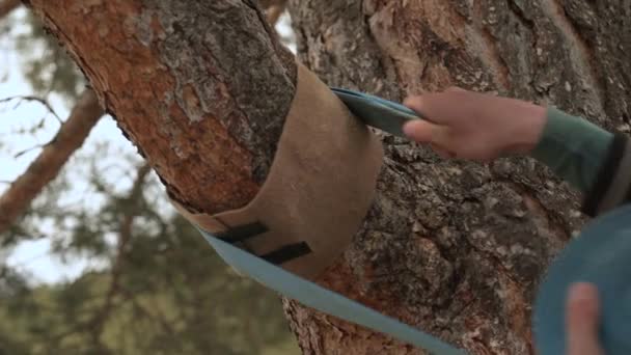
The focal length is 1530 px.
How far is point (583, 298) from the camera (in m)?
1.030
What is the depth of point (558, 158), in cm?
117.1
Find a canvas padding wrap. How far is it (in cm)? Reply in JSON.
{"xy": [308, 186], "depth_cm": 132.0}
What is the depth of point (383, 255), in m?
1.409
